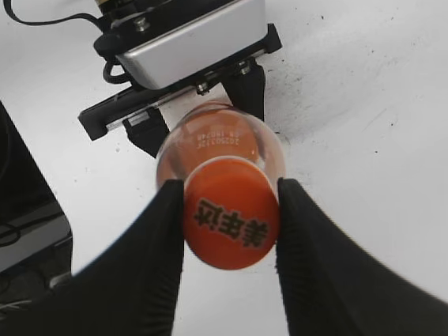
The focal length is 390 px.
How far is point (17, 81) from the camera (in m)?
0.329
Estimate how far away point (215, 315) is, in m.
0.361
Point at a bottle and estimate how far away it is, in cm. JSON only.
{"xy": [227, 179], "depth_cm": 10.9}
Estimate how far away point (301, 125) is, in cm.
34.6
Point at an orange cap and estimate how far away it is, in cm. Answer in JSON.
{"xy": [231, 219], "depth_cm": 10.8}
